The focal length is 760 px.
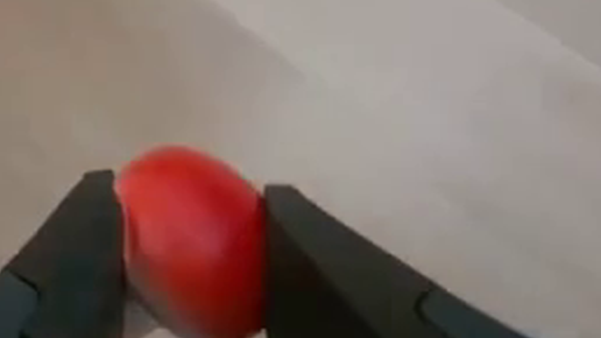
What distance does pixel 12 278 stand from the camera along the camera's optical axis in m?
0.072

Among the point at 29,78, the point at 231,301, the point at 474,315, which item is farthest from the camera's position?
the point at 29,78

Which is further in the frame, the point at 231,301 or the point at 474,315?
the point at 231,301

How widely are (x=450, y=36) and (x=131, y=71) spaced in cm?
8.7

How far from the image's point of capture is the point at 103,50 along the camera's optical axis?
8.56 inches

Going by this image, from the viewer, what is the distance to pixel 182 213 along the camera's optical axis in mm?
94

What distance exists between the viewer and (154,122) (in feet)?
0.695

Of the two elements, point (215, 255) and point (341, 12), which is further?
point (341, 12)

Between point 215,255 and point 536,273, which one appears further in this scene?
point 536,273

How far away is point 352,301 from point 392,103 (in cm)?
13.1

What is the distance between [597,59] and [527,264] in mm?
51

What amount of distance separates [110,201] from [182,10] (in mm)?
131

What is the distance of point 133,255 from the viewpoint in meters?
0.093

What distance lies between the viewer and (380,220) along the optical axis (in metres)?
0.198

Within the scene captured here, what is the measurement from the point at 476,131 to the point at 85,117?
0.348 feet

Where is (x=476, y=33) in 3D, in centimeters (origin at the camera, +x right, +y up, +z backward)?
(4.3, 3.4, -20.0)

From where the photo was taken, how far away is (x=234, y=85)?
0.209 metres

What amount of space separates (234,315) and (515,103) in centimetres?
12.1

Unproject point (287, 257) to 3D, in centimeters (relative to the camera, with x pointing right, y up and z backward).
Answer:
(-0.2, -1.0, -9.2)

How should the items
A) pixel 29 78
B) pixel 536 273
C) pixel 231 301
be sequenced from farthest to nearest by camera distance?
pixel 29 78 → pixel 536 273 → pixel 231 301

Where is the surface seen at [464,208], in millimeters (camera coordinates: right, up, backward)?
(38, -9, -196)

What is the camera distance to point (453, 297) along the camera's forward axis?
79mm

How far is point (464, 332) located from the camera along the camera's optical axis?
71 mm
